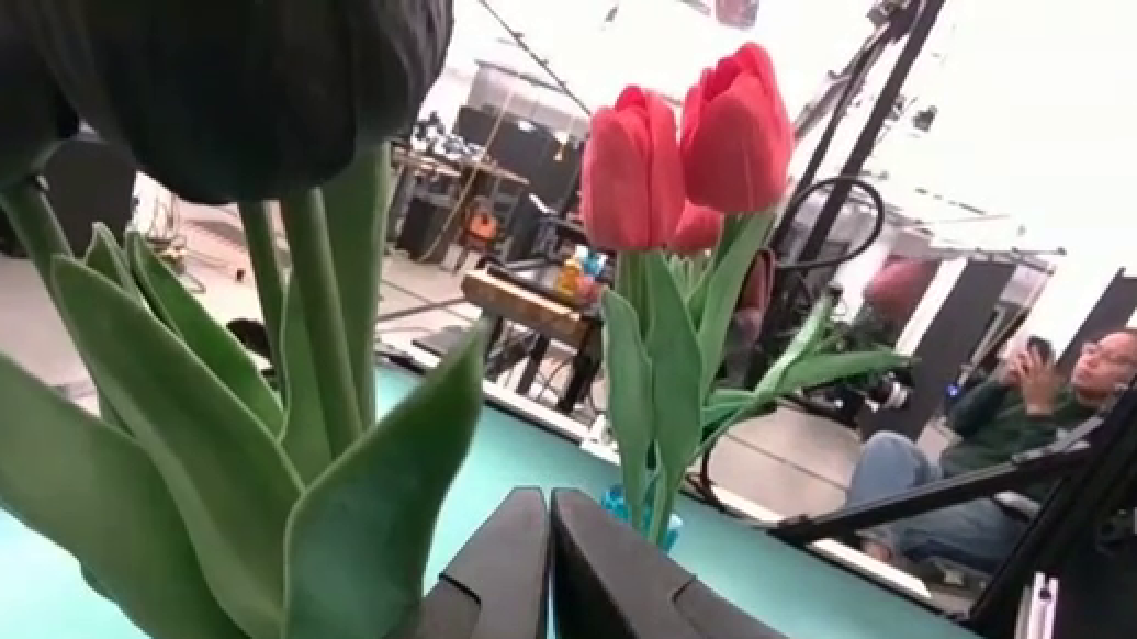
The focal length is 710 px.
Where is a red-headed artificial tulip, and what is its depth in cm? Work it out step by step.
Pixel: (631, 174)
Endpoints: (633, 86), (633, 251)
Apparent size = 251 − 86 = 165 px
Physical size ≈ 4.8 cm
Depth = focal length × physical size / apparent size = 710 × 4.8 / 165 = 20.7 cm
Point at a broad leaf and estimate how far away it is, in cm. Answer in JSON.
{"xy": [66, 471], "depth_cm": 9.3}
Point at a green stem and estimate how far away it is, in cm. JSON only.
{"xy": [304, 216], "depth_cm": 9.1}
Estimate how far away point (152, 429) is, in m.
0.09
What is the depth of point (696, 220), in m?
0.23
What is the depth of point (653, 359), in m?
0.24
